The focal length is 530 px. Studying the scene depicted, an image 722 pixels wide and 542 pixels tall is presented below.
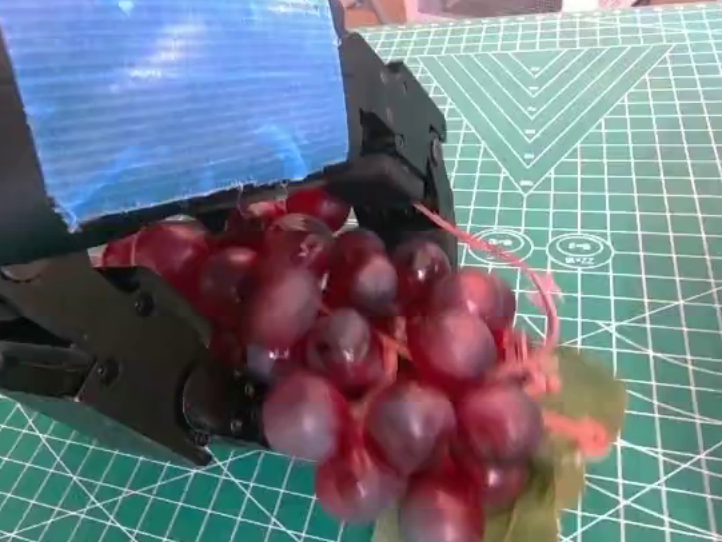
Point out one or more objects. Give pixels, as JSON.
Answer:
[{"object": "grapes", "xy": [387, 394]}]

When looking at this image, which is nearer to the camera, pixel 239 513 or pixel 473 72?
pixel 239 513

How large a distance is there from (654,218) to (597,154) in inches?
1.59

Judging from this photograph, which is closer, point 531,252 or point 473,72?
point 531,252

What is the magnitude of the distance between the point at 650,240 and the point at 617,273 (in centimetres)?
2.0

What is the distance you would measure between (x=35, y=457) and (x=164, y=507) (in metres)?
0.051

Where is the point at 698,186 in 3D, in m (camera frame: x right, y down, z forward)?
(0.124, -0.031, 0.193)

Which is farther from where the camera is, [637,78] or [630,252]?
[637,78]

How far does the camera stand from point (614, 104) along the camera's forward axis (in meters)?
0.235

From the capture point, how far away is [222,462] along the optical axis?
0.149 meters

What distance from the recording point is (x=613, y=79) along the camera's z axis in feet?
0.816

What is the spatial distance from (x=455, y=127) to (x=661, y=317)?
0.125 m

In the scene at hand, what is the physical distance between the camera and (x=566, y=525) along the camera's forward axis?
0.124m

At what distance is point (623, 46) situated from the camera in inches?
10.57

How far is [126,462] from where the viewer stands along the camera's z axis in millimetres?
154

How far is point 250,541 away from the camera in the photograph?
133mm

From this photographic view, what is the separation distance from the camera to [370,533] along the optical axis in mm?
130

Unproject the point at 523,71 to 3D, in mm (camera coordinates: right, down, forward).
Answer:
(82, -101, 266)
